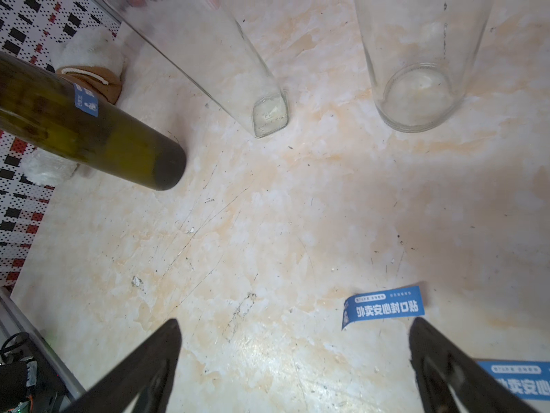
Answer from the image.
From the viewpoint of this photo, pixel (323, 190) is 9.7 inches away.
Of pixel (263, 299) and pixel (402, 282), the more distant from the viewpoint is pixel (263, 299).
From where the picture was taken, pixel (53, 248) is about 20.4 inches away.
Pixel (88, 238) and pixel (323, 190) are 18.1 inches apart.
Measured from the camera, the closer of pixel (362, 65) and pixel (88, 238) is pixel (362, 65).
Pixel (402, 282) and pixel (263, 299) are 5.4 inches apart.
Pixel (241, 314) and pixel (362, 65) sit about 11.6 inches from each other.
